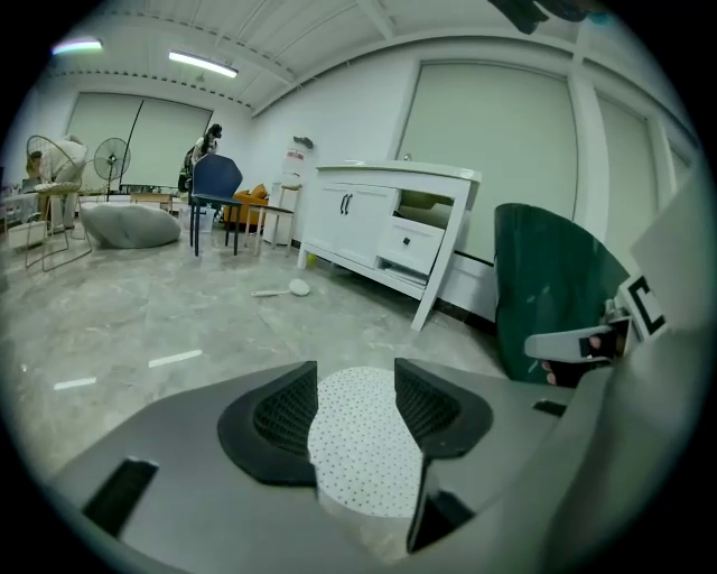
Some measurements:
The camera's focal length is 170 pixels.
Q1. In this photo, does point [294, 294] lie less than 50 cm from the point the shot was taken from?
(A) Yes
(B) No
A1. B

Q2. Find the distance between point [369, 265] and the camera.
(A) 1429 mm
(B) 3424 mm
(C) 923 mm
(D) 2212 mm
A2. C

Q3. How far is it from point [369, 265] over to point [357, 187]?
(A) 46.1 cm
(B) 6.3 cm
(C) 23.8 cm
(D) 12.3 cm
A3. A

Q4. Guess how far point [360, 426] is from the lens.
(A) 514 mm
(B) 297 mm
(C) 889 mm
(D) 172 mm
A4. B

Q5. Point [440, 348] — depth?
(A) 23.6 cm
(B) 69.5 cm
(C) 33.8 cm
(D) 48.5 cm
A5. B

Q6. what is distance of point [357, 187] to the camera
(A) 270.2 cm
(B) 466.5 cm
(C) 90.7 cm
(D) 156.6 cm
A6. C

